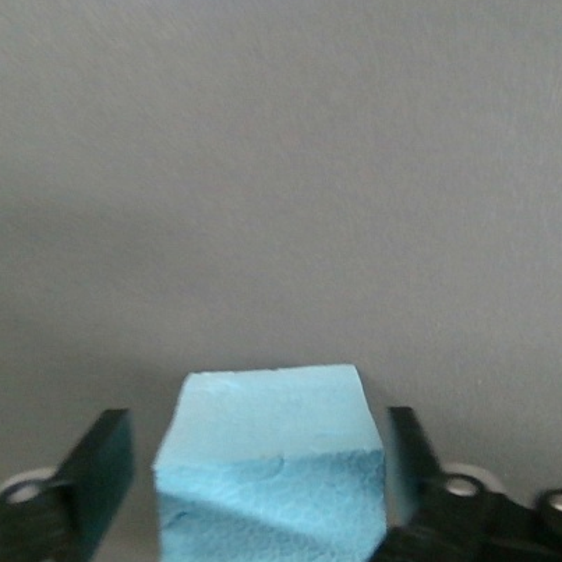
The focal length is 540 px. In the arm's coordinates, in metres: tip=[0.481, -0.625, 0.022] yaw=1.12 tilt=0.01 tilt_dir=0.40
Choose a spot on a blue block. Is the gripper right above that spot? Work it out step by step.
Blue block: at (269, 460)
Spot straight below the gripper: (260, 451)
Error right in the image ≈ 0.004 m
Error up in the image ≈ 0.010 m
Image right, in the arm's axes = (cos(yaw), sin(yaw)) = (cos(1.12), sin(1.12)) = (0.436, 0.900)
Image up, in the arm's axes = (-sin(yaw), cos(yaw)) = (-0.900, 0.436)
Move = error right * image right + error up * image up = 0.004 * (0.436, 0.900) + 0.010 * (-0.900, 0.436) = (-0.007, 0.008) m
Goal = tip + move = (0.481, -0.625) + (-0.007, 0.008) = (0.474, -0.617) m
Length of the move = sqrt((-0.007)^2 + 0.008^2) = 0.011 m
Lined up (within 0.02 m)? 0.011 < 0.02, so yes
